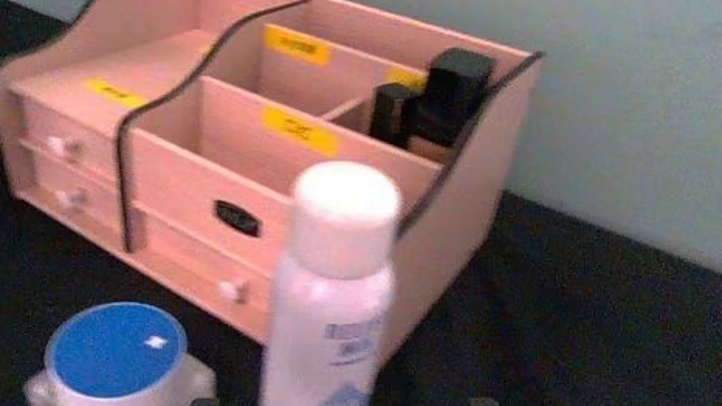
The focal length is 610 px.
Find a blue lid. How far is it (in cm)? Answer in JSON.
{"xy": [113, 349], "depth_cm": 25.0}
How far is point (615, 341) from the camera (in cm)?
36.3
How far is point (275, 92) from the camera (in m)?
0.42
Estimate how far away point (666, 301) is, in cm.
40.0
